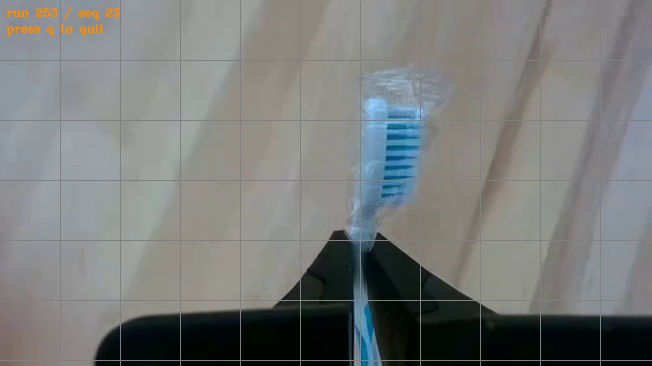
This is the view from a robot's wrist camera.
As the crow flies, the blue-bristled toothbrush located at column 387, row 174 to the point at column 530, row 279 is 15.7 centimeters.
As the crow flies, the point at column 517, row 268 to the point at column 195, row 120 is 22.6 centimeters.
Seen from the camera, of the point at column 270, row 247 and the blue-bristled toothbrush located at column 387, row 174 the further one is the point at column 270, row 247.
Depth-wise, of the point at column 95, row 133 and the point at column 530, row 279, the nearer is the point at column 530, row 279.
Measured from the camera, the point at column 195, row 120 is 22.5 centimeters away.
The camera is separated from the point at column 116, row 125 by 22.9 centimeters.
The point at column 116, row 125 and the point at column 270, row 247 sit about 14.0 centimeters from each other.
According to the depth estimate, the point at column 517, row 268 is 19.5 centimeters from the camera.
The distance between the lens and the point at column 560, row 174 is 20.2 centimeters.
